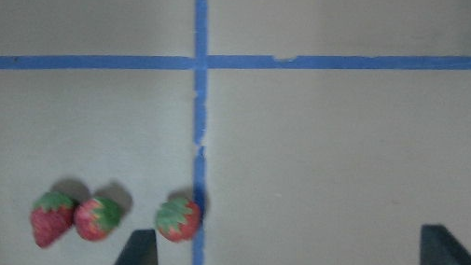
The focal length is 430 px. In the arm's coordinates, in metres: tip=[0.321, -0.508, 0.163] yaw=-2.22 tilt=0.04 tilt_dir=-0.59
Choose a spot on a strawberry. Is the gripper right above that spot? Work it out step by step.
Strawberry: at (51, 216)
Spot straight below the gripper: (272, 142)
Gap right in the image: about -0.158 m
Gap up in the image: about -0.045 m
Image right, in the arm's axes = (cos(yaw), sin(yaw)) = (cos(-2.22), sin(-2.22)) = (-0.605, -0.797)
Image up, in the arm's axes = (-sin(yaw), cos(yaw)) = (0.797, -0.605)
Move = gap right * image right + gap up * image up = -0.158 * (-0.605, -0.797) + (-0.045) * (0.797, -0.605) = (0.060, 0.153) m
New position = tip + move = (0.321, -0.508) + (0.060, 0.153) = (0.381, -0.355) m
Length of the move = sqrt(0.060^2 + 0.153^2) = 0.164 m
Lined up (within 0.02 m)? 0.164 >= 0.02, so no
